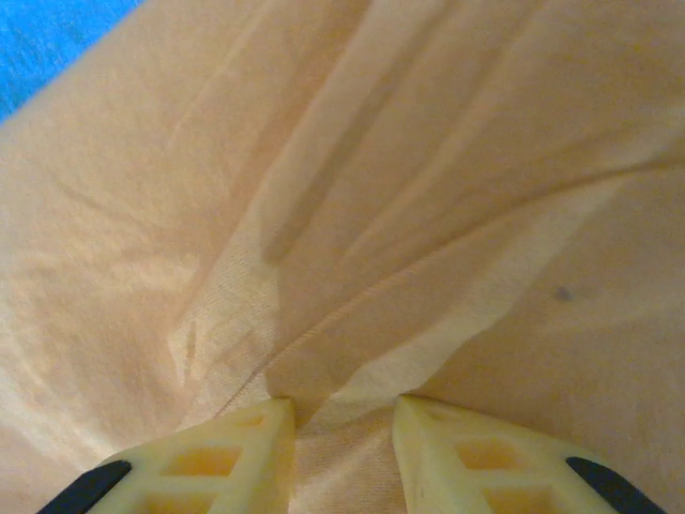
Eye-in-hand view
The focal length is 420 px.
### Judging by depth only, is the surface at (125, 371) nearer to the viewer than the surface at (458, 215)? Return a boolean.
false

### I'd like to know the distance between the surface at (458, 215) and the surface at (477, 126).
1.7 cm

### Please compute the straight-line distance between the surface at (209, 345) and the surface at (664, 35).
10.9 cm

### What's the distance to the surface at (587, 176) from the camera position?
7.3 cm

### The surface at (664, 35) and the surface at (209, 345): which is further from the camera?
the surface at (209, 345)

